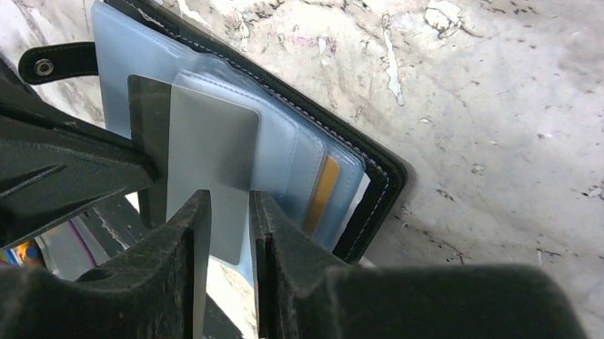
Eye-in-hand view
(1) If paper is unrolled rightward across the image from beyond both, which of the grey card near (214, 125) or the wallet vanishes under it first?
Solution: the grey card
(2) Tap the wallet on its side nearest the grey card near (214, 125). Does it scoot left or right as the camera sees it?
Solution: right
